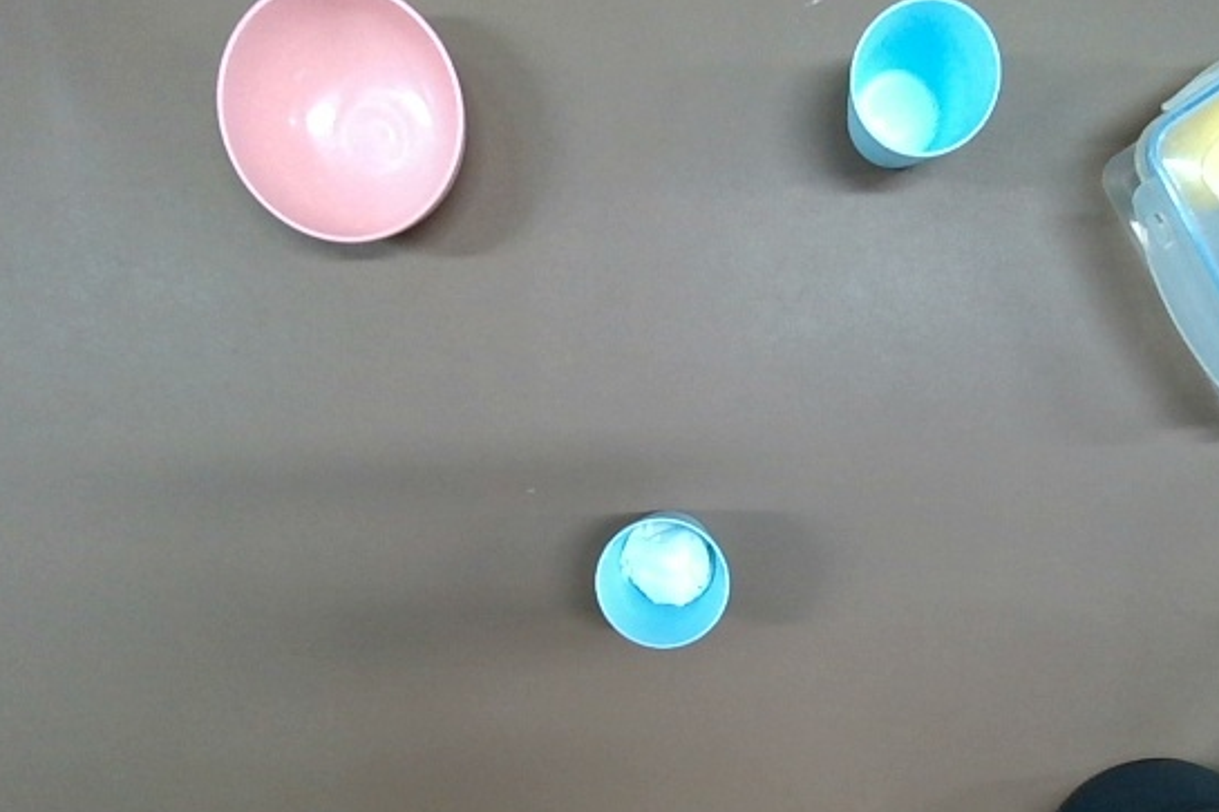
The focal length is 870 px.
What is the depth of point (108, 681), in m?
0.597
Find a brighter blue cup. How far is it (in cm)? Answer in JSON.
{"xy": [927, 57], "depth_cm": 48.6}
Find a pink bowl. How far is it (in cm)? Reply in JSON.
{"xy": [341, 97], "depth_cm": 50.3}
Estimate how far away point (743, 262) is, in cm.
53.2
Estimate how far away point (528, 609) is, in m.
0.582
